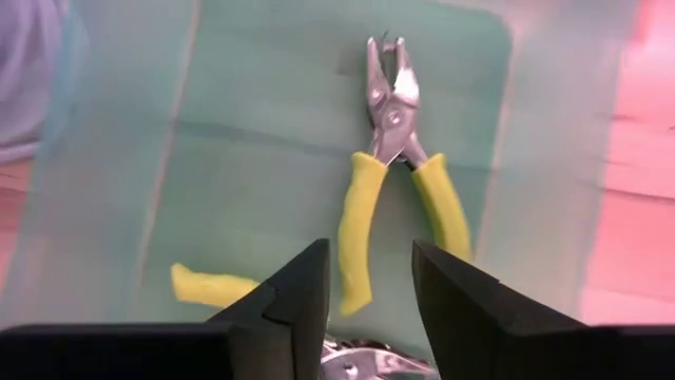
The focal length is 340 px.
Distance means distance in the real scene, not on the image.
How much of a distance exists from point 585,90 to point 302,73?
15.4 centimetres

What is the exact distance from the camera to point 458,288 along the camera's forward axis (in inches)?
2.87

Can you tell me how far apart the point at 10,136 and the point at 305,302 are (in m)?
0.180

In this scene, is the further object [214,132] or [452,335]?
[214,132]

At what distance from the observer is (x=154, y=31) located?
177 millimetres

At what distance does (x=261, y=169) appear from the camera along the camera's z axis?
0.177 meters

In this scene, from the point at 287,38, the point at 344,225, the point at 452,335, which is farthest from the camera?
the point at 287,38

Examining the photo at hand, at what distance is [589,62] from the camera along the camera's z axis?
185 millimetres

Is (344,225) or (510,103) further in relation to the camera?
(510,103)

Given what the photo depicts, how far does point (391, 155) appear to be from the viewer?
6.43 inches

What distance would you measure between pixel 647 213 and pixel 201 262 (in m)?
0.239

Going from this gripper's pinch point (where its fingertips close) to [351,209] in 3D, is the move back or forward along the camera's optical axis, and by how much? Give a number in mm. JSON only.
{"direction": "forward", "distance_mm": 49}

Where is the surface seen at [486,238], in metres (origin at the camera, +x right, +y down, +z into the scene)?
(0.077, 0.024, 0.180)

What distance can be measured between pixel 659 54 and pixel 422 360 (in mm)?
210

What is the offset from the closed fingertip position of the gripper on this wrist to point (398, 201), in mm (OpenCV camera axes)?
(20, -15, 67)

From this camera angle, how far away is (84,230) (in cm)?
17.3

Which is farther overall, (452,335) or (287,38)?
(287,38)

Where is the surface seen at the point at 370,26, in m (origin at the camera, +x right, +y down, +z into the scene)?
(0.016, -0.089, 0.181)

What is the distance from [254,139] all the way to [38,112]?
0.100 m

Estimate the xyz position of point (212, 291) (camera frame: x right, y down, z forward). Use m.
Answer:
(-0.057, 0.044, 0.153)

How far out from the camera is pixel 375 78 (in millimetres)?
168

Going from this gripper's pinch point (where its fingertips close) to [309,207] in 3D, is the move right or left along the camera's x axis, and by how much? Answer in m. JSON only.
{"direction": "left", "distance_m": 0.026}

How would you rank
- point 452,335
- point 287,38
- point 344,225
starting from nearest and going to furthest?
point 452,335 → point 344,225 → point 287,38

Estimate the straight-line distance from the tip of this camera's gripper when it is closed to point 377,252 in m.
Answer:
0.068

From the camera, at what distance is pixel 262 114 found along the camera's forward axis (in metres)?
0.178

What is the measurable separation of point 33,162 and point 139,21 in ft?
0.297

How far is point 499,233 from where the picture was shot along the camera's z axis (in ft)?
0.591
